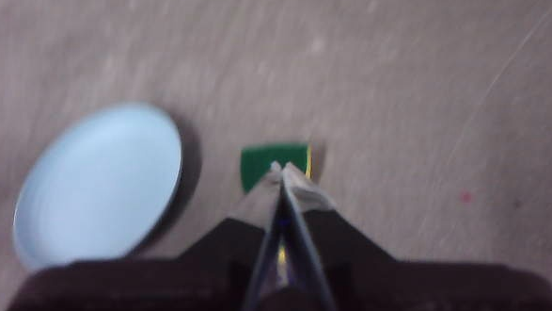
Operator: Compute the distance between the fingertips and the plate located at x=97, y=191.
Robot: 406 millimeters.
